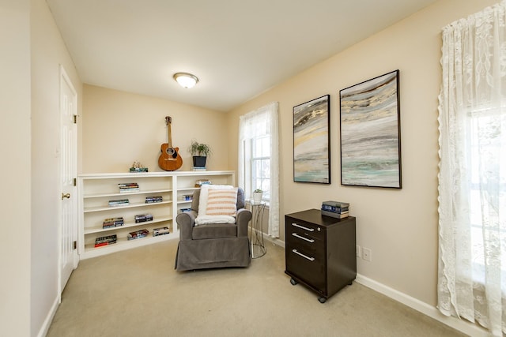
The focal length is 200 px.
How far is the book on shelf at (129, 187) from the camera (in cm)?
302.5
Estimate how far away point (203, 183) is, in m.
3.72
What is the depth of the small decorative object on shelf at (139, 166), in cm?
317.7
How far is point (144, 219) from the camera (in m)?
3.12
